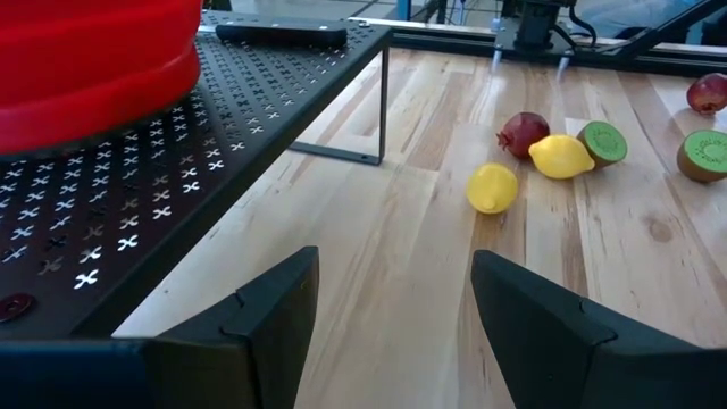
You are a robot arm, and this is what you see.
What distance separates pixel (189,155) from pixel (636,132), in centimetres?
50.0
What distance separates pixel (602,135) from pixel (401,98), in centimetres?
25.5
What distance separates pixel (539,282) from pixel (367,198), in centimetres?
27.4
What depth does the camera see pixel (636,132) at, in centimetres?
44.4
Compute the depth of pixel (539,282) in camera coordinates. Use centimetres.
8.2
